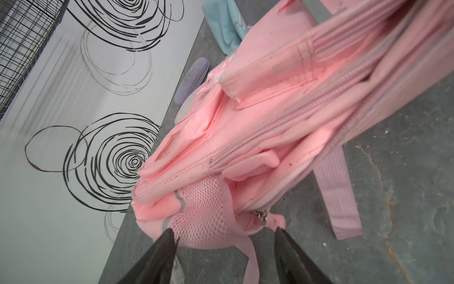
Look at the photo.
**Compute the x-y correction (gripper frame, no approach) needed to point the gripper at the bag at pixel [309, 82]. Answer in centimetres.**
right: 5.9 centimetres, up: 7.5 centimetres

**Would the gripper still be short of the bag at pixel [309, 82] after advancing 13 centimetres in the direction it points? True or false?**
false

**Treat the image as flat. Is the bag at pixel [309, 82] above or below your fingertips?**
above

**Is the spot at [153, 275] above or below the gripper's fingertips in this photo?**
below

